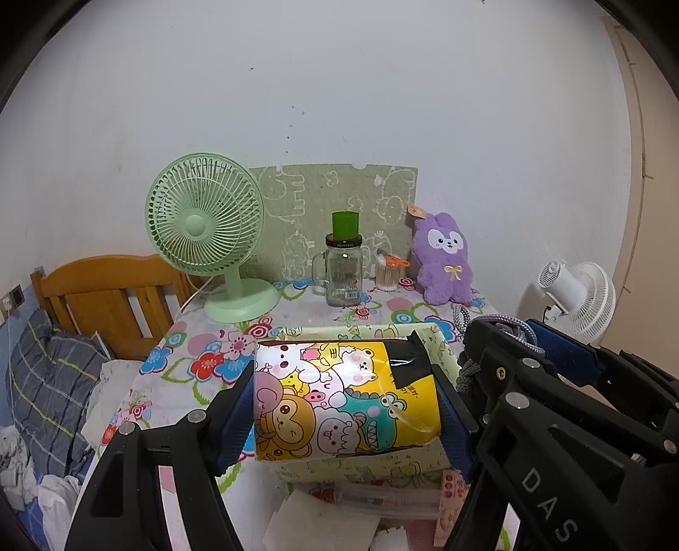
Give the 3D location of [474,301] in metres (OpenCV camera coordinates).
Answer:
(0.306, 0.013, 0.551)

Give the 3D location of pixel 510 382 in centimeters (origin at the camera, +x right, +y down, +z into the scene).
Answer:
(5.3, 2.7, 6.7)

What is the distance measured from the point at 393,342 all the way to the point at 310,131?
21.60 inches

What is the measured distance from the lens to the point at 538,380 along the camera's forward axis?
6.1cm

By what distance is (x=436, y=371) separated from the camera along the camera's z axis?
101 millimetres

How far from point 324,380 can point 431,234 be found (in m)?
0.525

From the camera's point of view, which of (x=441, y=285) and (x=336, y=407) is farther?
(x=441, y=285)

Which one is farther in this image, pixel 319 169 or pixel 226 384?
pixel 319 169

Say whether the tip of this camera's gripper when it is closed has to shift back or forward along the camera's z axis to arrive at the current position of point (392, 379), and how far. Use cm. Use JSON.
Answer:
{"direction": "back", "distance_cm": 3.3}

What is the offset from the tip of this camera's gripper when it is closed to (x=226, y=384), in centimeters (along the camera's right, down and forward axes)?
(-16.9, 9.4, 21.1)

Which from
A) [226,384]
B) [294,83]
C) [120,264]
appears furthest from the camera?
[120,264]

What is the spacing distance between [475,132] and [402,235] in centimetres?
34.4

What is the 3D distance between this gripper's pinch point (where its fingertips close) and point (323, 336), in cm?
17.5

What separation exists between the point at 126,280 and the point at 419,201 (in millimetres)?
839

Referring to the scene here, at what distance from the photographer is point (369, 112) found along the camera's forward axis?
477mm

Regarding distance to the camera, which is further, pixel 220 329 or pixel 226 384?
pixel 220 329

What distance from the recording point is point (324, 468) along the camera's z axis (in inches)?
7.58

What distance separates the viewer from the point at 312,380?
0.319ft

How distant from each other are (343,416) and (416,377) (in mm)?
33

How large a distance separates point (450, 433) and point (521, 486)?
0.041 metres

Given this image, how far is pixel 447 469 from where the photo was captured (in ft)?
0.733

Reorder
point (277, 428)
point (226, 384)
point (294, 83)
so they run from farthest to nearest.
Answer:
1. point (294, 83)
2. point (226, 384)
3. point (277, 428)

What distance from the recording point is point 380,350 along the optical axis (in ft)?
0.354

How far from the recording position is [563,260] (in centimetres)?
69.1

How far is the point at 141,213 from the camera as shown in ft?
1.702

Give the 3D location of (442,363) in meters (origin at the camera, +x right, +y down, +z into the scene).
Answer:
(0.112, 0.075, 0.270)

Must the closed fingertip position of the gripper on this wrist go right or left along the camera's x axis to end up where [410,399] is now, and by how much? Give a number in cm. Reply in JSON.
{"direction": "right", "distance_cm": 2.6}
